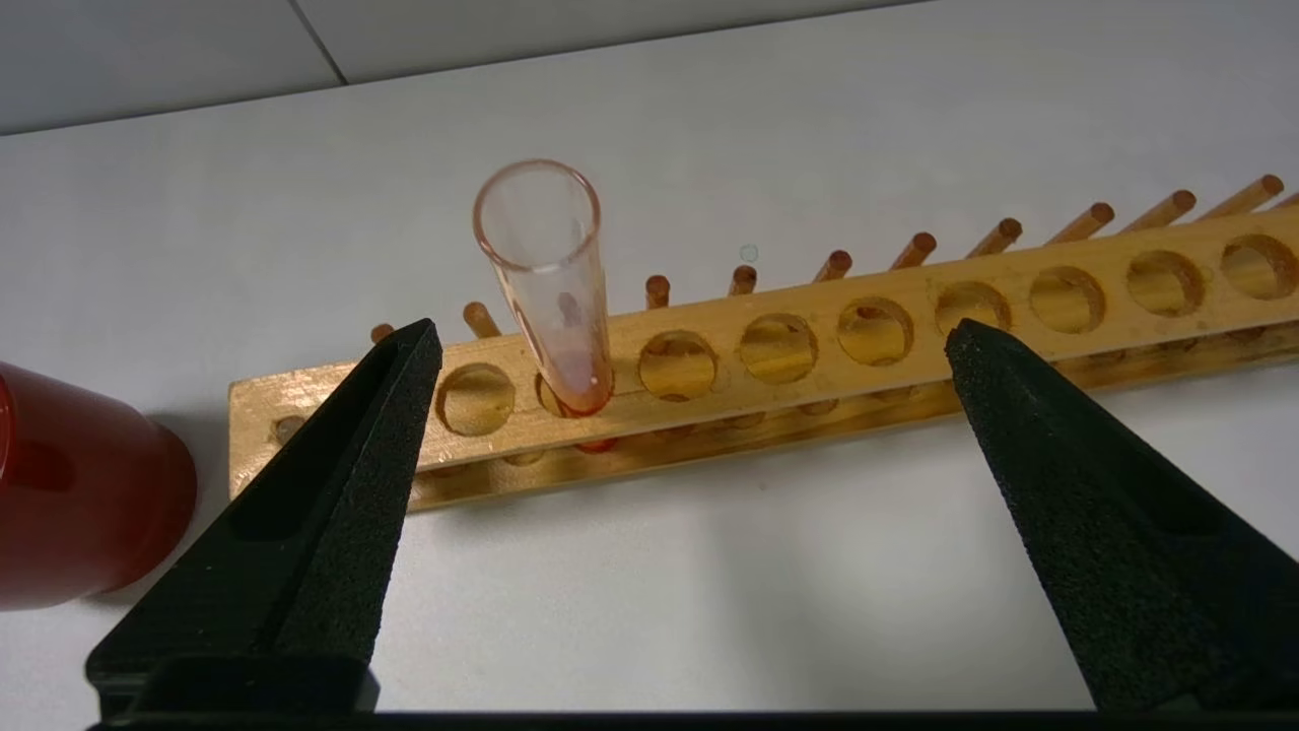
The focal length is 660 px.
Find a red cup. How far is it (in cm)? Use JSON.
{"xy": [82, 487], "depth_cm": 21.3}
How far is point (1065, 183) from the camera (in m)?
0.314
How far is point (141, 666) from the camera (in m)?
0.061
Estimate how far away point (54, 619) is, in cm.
25.8
